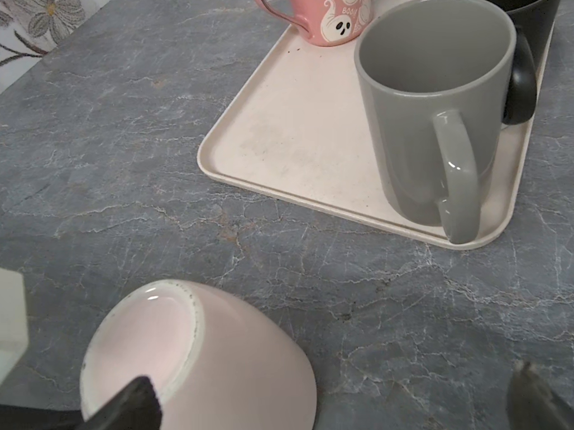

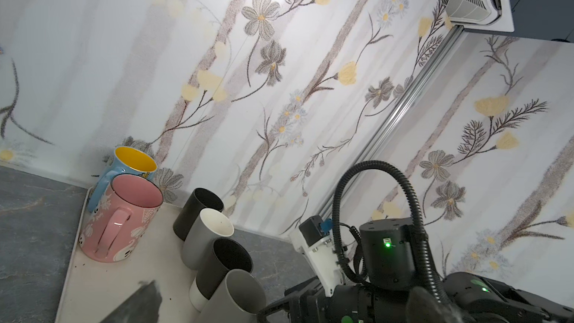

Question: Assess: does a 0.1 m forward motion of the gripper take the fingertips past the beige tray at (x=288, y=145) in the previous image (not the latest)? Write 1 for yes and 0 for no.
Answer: 0

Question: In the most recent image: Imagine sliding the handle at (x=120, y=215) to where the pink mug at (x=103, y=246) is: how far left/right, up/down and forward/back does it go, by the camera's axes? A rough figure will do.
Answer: Left: 0.04 m, down: 0.05 m and forward: 0.01 m

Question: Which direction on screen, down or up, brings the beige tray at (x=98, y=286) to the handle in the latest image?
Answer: Up

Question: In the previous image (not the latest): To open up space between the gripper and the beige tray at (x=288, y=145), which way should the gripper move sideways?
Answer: Right

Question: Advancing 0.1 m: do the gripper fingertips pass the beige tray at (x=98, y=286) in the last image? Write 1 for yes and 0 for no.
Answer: 0

